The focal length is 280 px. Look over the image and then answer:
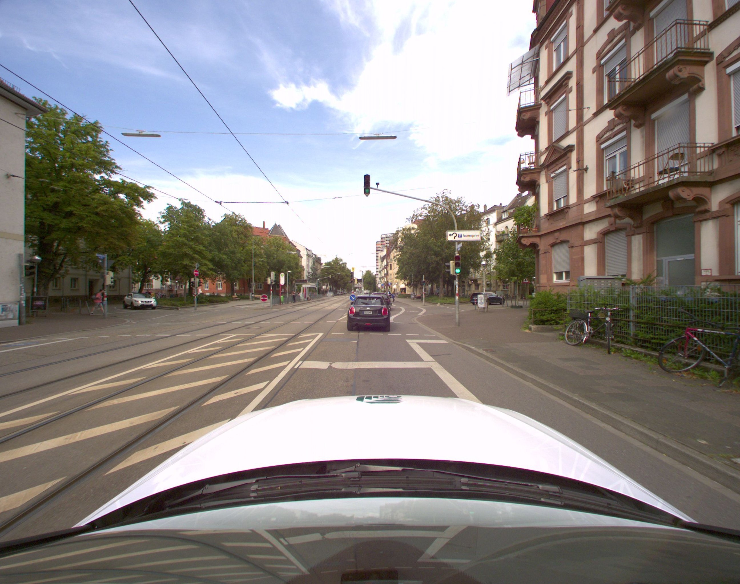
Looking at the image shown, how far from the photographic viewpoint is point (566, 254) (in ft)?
46.2

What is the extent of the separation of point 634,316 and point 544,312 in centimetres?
406

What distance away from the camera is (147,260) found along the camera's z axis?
3978cm

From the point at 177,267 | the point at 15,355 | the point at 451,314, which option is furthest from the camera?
the point at 177,267

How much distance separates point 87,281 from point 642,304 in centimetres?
5921

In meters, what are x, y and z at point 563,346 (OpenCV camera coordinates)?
(4.82, 1.43, 7.09)

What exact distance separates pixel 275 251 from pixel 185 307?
3495 cm

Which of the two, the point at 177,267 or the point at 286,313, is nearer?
the point at 286,313

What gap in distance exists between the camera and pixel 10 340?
9.82m

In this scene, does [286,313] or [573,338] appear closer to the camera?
[573,338]

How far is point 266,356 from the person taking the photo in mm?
6588

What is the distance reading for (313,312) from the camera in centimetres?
2092

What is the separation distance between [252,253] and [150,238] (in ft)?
48.6

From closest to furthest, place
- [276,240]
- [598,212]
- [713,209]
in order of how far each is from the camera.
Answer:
1. [713,209]
2. [598,212]
3. [276,240]

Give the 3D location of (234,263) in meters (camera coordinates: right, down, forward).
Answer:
(-24.30, -4.66, 47.70)

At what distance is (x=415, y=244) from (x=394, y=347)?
85.6 feet

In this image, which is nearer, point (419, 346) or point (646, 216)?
point (419, 346)

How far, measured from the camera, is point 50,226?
19937 millimetres

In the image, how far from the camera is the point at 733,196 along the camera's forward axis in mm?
7668

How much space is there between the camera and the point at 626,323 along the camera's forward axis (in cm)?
621

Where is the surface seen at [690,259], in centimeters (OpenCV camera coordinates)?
(1016, -99, 893)

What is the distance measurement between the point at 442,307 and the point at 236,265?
34.5 m

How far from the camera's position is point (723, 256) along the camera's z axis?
7902mm
